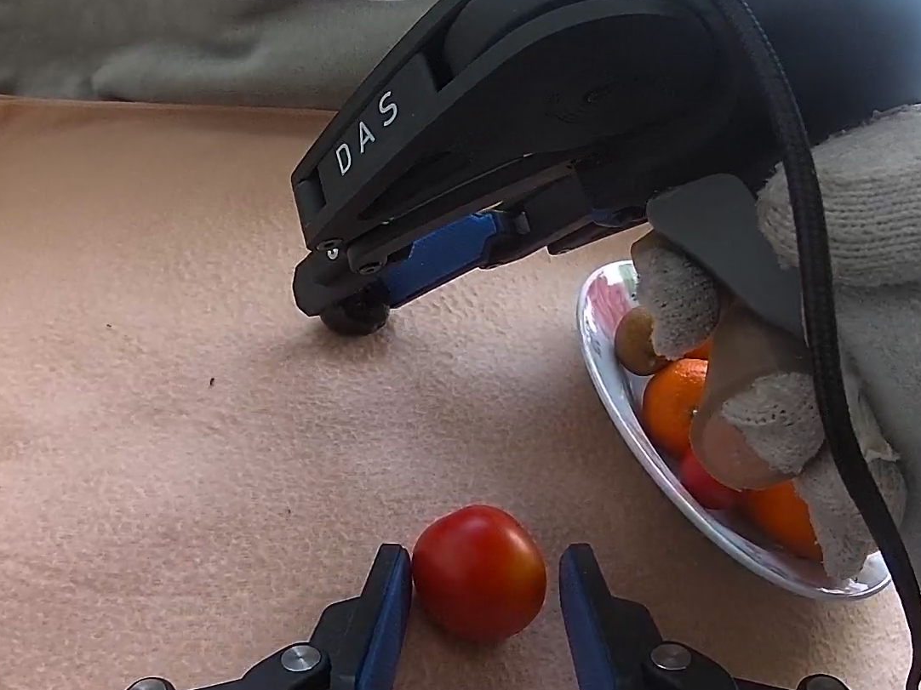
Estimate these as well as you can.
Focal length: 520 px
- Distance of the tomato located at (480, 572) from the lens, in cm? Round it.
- Seen from the camera, the tomato located at (480, 572) lies at a depth of 11 centimeters.
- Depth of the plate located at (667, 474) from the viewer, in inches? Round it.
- In camera coordinates, the plate located at (667, 474) has a depth of 6 inches.
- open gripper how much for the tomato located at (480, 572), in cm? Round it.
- Measured across, the tomato located at (480, 572) comes to 3 centimeters.
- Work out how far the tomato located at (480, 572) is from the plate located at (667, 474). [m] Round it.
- The real-world distance between the tomato located at (480, 572) and the plate located at (667, 474) is approximately 0.06 meters.
